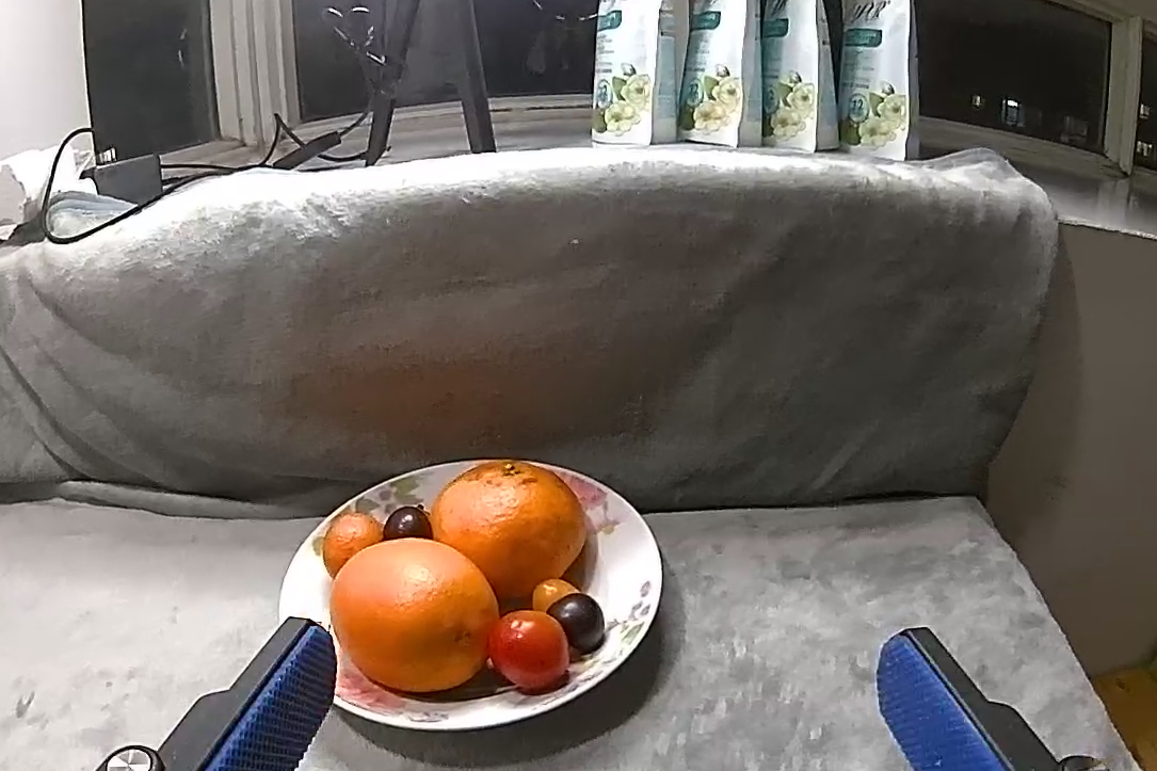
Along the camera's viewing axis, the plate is 30.6 cm out.
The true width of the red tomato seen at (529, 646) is 3.2 cm.
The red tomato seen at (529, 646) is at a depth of 23.4 cm.
